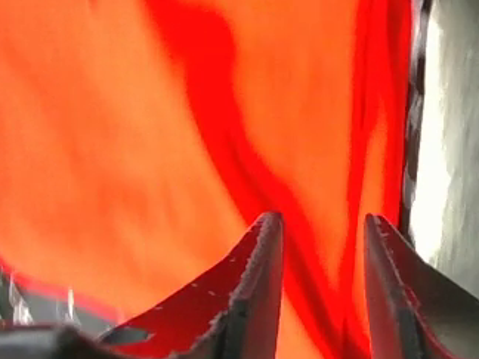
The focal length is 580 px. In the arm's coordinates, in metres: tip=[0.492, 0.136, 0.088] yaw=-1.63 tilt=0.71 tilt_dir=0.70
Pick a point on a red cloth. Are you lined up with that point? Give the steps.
Red cloth: pixel (179, 64)
Spot straight below the gripper: (431, 134)
Offset right in the picture: about -0.090 m
Offset up in the picture: about 0.023 m
Picture right, in the arm's axes = (cos(yaw), sin(yaw)) = (cos(-1.63), sin(-1.63)) = (-0.059, -0.998)
Picture up, in the arm's axes = (-sin(yaw), cos(yaw)) = (0.998, -0.059)
Move = offset right * picture right + offset up * picture up = -0.090 * (-0.059, -0.998) + 0.023 * (0.998, -0.059) = (0.028, 0.088) m
Goal = tip + move = (0.492, 0.136) + (0.028, 0.088) = (0.520, 0.224) m
Length of the move = sqrt(0.028^2 + 0.088^2) = 0.092 m
Lined up (within 0.02 m)? 0.092 >= 0.02, so no
